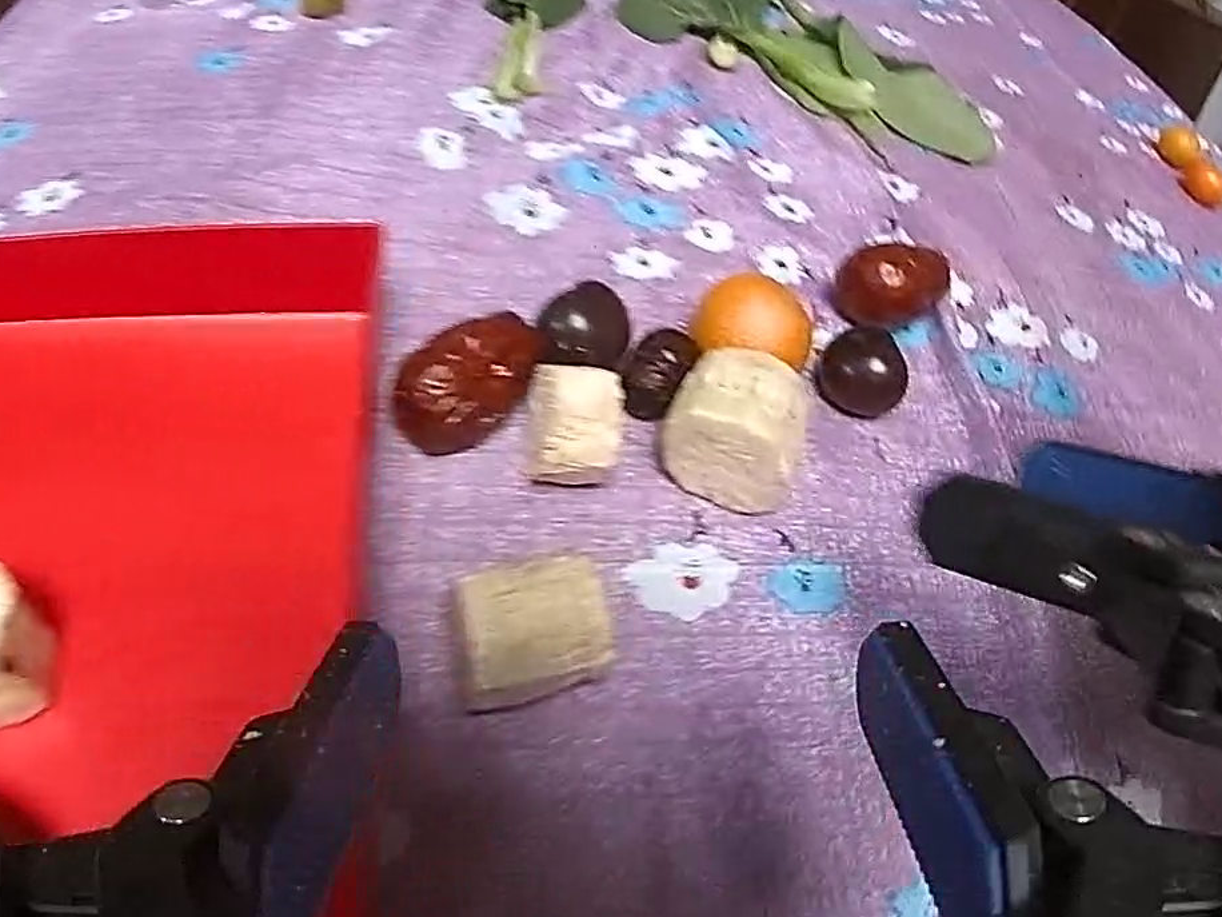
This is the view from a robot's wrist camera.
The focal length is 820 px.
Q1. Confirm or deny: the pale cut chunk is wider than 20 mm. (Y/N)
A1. Y.

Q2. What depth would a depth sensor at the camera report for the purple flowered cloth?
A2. 152 mm from the camera.

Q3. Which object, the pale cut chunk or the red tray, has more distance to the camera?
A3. I'd go with the red tray.

